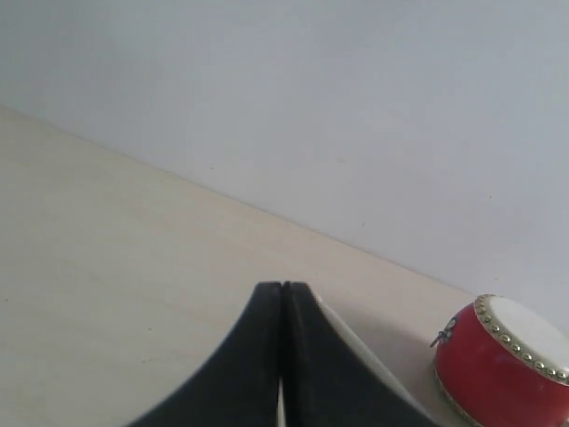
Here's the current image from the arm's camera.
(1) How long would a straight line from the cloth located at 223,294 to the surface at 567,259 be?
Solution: not in the image
(2) In this picture, how far from the camera is the surface at 206,166?
Solution: 682mm
(3) For this image, determine the depth of the drum.
Solution: 450mm
